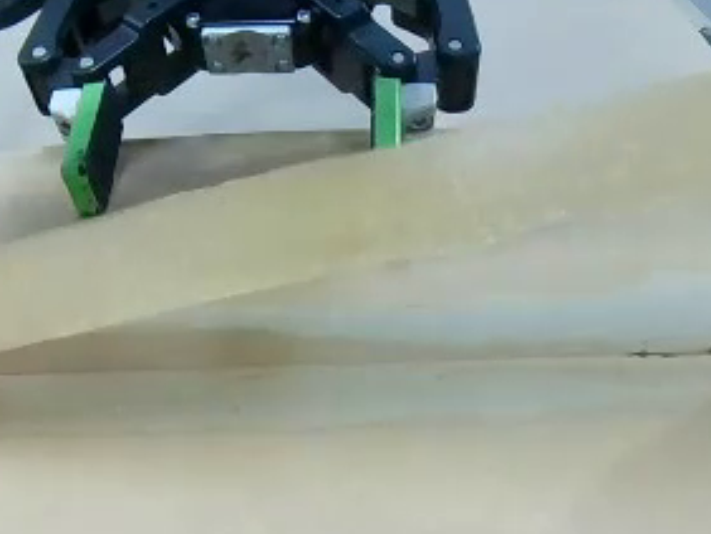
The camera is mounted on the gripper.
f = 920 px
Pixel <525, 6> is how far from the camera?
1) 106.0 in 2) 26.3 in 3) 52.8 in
2
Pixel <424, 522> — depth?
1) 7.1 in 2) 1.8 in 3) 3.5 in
1
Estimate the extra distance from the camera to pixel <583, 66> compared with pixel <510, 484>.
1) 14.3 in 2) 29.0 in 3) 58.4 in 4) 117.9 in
1
